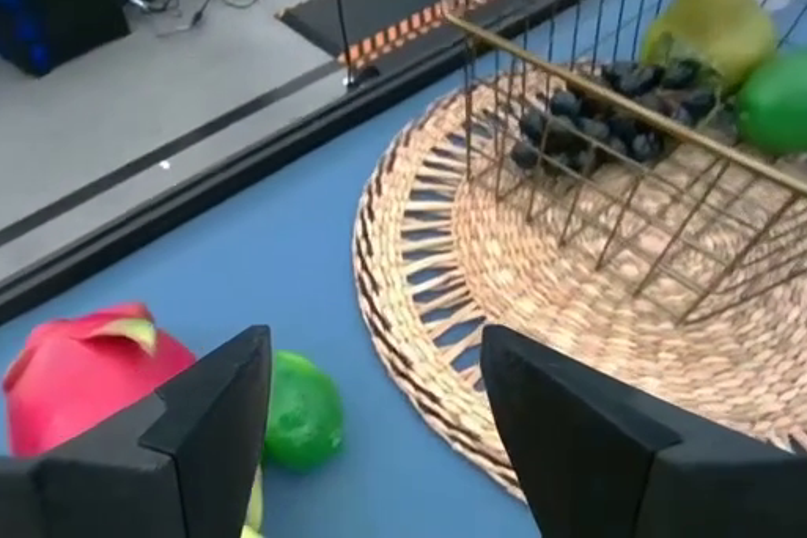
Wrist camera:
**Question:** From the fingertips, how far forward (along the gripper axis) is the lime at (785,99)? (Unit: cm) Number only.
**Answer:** 23.7

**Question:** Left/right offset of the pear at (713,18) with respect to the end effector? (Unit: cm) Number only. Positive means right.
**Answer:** 24.4

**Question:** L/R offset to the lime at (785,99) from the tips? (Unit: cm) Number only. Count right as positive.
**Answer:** 27.4

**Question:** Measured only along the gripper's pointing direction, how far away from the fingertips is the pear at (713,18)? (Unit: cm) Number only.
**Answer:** 27.6

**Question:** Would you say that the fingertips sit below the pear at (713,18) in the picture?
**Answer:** yes

